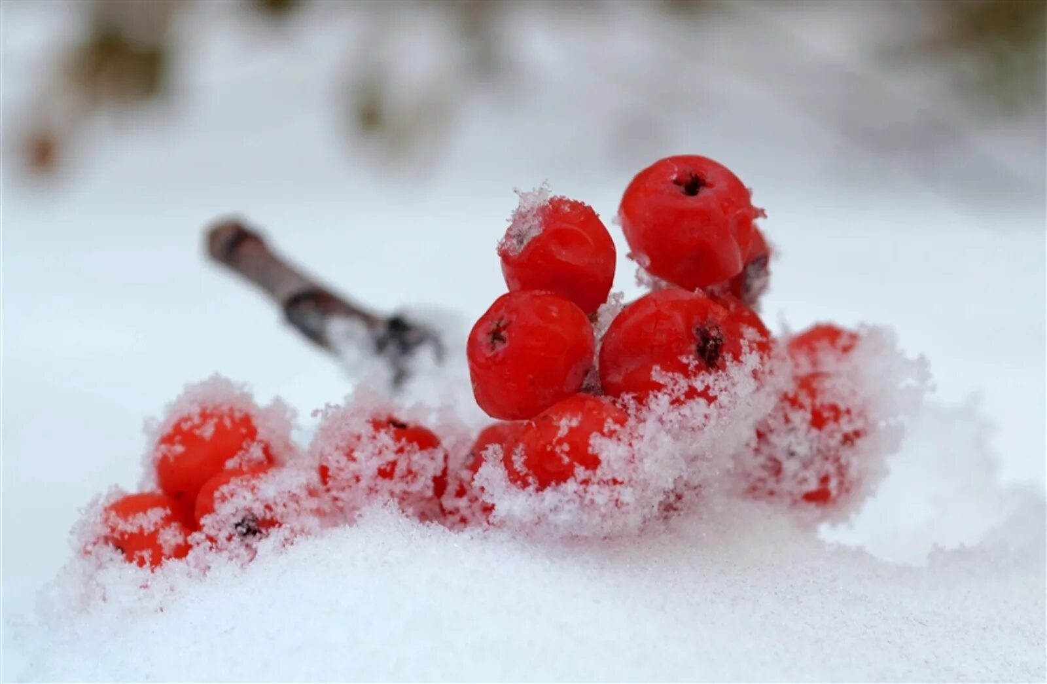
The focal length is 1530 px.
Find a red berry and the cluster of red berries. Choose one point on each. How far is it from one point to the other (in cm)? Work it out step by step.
Red berry: pixel (667, 343), depth ≈ 9.1 cm
Cluster of red berries: pixel (532, 381), depth ≈ 9.0 cm
Difference across the image ≈ 0.8 cm
Depth difference = 9.1 - 9.0 = 0.1 cm
Distance = √(difference across the image² + depth difference²) = √(0.8² + 0.1²) = 0.8 cm
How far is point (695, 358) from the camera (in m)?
0.092
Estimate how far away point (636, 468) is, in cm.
9.1
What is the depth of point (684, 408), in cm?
9.2
